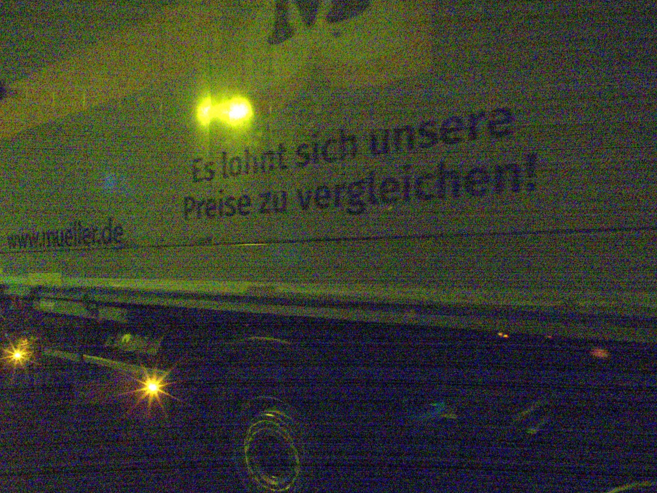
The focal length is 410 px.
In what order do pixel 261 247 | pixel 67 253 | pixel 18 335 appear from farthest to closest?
1. pixel 18 335
2. pixel 67 253
3. pixel 261 247

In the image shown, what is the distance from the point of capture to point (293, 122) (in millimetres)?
1975

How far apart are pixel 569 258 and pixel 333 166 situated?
3.07 ft

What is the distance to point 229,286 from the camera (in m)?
2.06

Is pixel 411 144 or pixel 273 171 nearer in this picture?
pixel 411 144

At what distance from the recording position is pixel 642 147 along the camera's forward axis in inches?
49.5

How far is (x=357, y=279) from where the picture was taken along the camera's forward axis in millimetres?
1643

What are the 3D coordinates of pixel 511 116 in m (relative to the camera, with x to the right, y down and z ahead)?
(0.63, -0.43, 1.47)

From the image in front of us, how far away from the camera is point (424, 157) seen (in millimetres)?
1562

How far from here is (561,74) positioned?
1306 mm

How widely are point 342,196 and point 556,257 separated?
0.84 m

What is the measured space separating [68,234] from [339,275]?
2.26m

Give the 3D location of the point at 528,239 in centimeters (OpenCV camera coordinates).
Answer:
(65, -2, 139)

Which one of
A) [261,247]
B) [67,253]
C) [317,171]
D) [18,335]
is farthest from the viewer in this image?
[18,335]

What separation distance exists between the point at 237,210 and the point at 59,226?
1.80 meters

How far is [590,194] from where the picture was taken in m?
1.31

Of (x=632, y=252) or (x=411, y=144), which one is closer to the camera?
(x=632, y=252)

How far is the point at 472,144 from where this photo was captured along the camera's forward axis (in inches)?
60.0

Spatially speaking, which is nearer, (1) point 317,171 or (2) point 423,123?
(2) point 423,123

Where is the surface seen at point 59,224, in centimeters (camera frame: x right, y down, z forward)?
(-198, -15, 296)

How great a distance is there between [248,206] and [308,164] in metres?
0.36

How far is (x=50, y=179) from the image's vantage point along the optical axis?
3049 mm

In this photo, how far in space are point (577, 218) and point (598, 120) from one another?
312 millimetres
